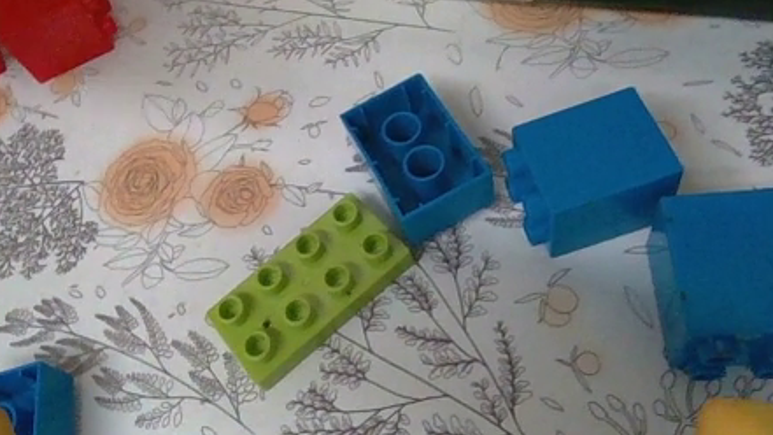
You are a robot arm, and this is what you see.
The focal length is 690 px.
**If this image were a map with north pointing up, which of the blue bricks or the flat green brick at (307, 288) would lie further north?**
The blue bricks

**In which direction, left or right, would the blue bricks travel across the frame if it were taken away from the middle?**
Right

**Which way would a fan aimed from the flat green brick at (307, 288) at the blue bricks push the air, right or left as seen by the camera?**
Right

